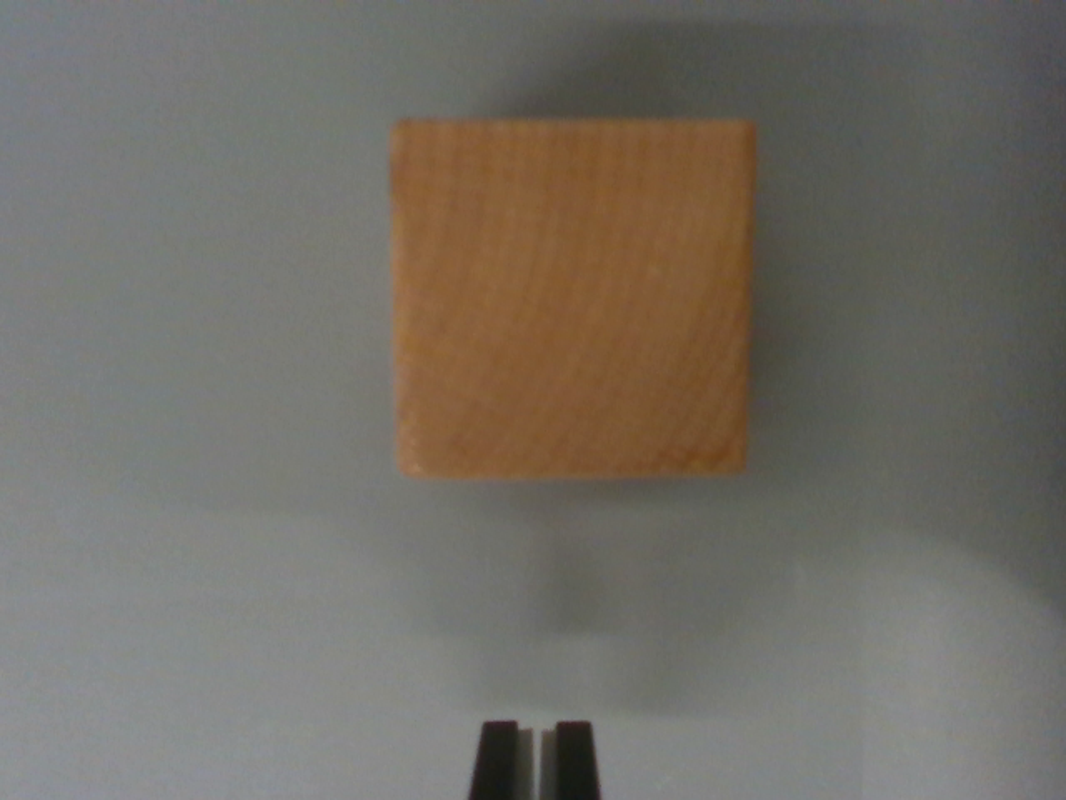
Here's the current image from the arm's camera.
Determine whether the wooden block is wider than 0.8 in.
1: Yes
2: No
1

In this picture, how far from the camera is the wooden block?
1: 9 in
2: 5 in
2

